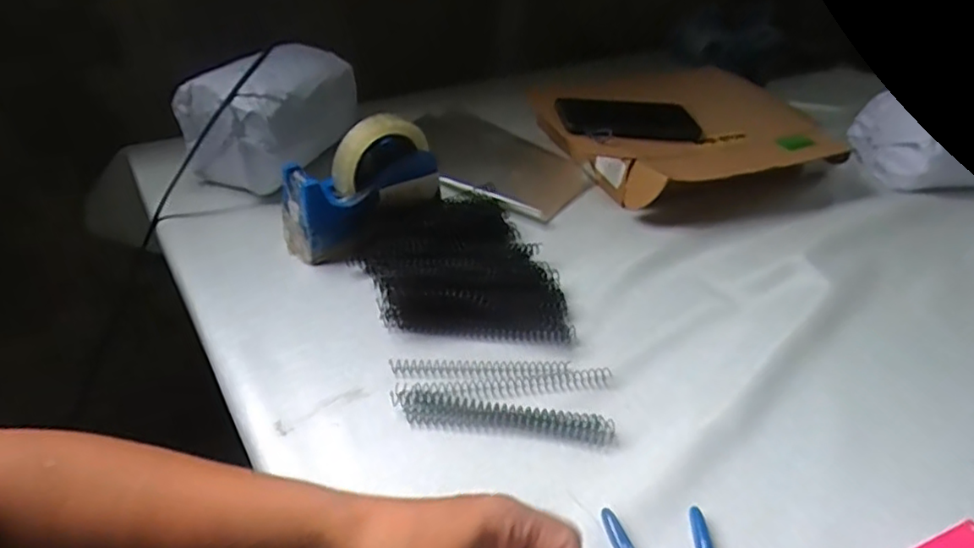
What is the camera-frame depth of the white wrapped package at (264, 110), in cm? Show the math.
Edges: (171, 109), (357, 109)
Real size parallel to the image plane ≈ 21.4 cm
Size in pixels = 357 − 171 = 186 px
Focal length ≈ 620 px
Distance = focal length × real size / size in pixels = 620 × 21.4 / 186 = 71.3 cm
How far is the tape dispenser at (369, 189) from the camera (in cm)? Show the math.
Edges: (283, 233), (428, 143)
Real size parallel to the image plane ≈ 17.1 cm
Size in pixels = √((428 − 283)² + (233 − 143)²) = 171 px
Distance = focal length × real size / size in pixels = 620 × 17.1 / 171 = 62.0 cm
